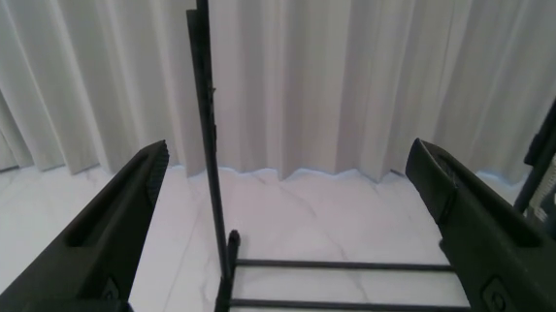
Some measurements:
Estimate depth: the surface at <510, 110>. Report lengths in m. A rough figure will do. 1.3
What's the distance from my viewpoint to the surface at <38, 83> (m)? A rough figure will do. 1.2
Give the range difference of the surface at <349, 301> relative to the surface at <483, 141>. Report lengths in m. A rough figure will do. -0.5
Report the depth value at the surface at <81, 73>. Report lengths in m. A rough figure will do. 1.2
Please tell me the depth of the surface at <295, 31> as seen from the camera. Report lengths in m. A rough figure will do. 1.2
